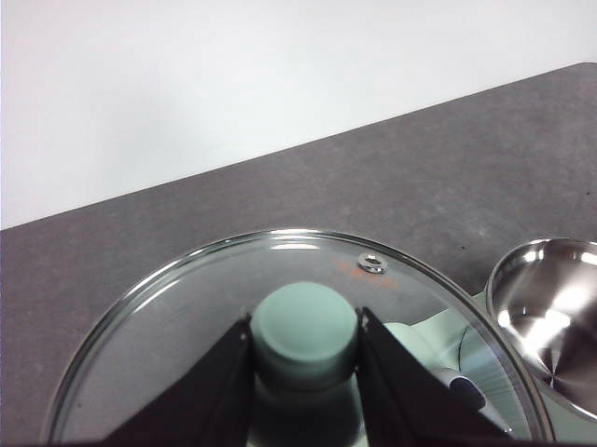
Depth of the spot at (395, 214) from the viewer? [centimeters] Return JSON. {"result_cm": 57.3}
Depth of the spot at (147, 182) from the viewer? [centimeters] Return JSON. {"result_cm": 61.7}
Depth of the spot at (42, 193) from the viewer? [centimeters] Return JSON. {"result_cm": 55.9}
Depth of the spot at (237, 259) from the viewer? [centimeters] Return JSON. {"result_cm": 17.8}
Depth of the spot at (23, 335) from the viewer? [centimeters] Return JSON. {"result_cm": 45.3}
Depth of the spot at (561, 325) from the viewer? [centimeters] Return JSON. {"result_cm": 38.1}
